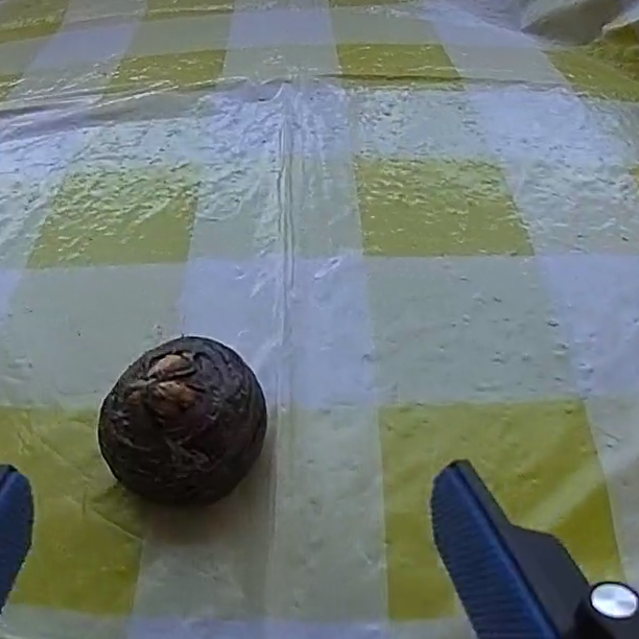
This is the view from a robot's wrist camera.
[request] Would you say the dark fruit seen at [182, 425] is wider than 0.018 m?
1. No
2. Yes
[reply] 2
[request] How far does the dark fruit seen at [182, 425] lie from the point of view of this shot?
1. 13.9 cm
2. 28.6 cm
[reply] 1
